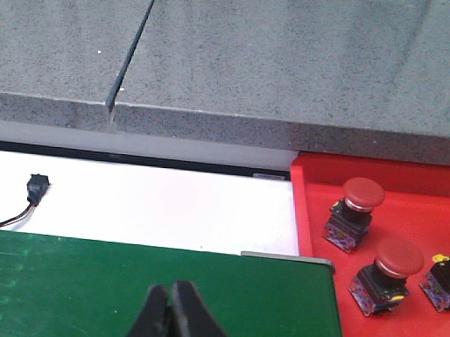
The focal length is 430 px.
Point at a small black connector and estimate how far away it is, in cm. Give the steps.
Location: (38, 184)
Edge pixels: (30, 201), (43, 175)
Size in pixels = √((43 - 30)² + (201 - 175)²) = 29 px
True size ≈ 3.5 cm
Depth = focal length · true size / size in pixels = 430 · 3.5 / 29 = 51.9 cm
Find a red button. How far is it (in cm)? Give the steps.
Location: (400, 260)
Edge pixels: (400, 239), (400, 277)
Size in pixels = 277 - 239 = 38 px
True size ≈ 3.3 cm
Depth = focal length · true size / size in pixels = 430 · 3.3 / 38 = 37.3 cm
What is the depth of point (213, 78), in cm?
50.4
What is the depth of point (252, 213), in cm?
48.7
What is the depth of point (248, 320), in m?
0.321
